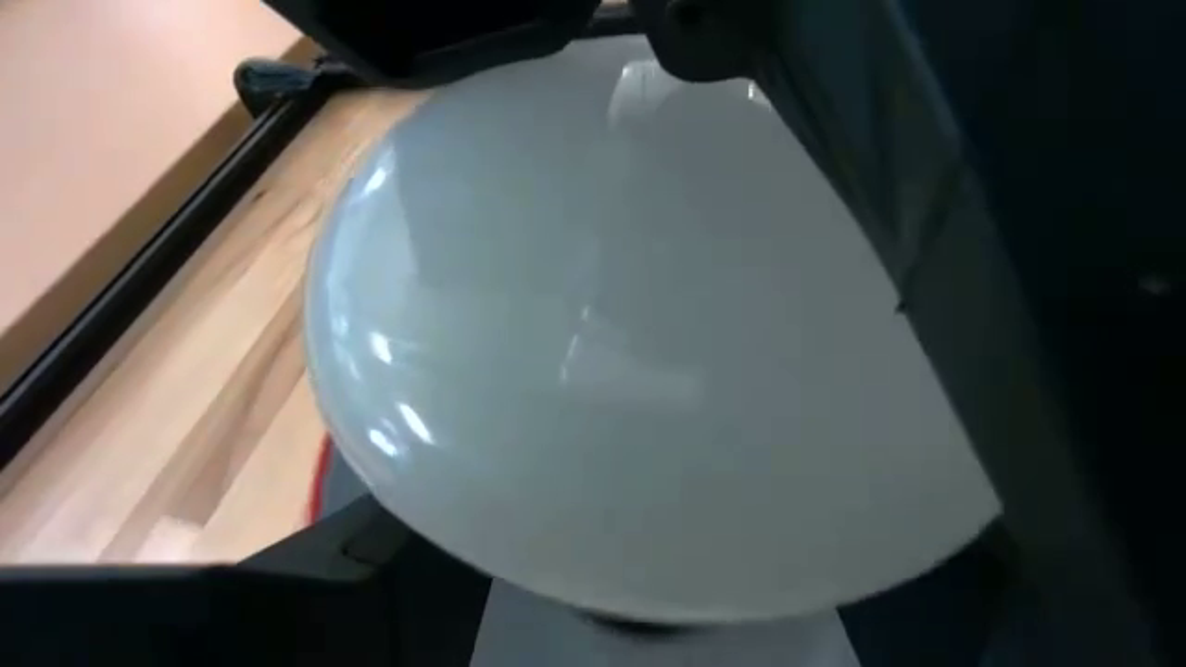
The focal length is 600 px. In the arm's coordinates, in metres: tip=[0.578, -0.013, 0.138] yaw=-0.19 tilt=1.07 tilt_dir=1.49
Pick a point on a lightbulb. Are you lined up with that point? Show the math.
Lightbulb: at (630, 352)
Spot straight below the gripper: (653, 443)
Error right in the image ≈ 0.002 m
Error up in the image ≈ -0.016 m (measured parallel to the ground, though from here the point appears above the landing spot)
Image right, in the arm's axes = (cos(yaw), sin(yaw)) = (cos(-0.19), sin(-0.19)) = (0.982, -0.189)
Image up, in the arm's axes = (-sin(yaw), cos(yaw)) = (0.189, 0.982)
Move = error right · image right + error up · image up = 0.002 · (0.982, -0.189) + (-0.016) · (0.189, 0.982) = (-0.001, -0.016) m
Target = tip + move = (0.578, -0.013) + (-0.001, -0.016) = (0.577, -0.029) m
Distance to move = √((-0.001)² + (-0.016)²) = 0.016 m
Lined up (within 0.02 m)? 0.016 < 0.02, so yes
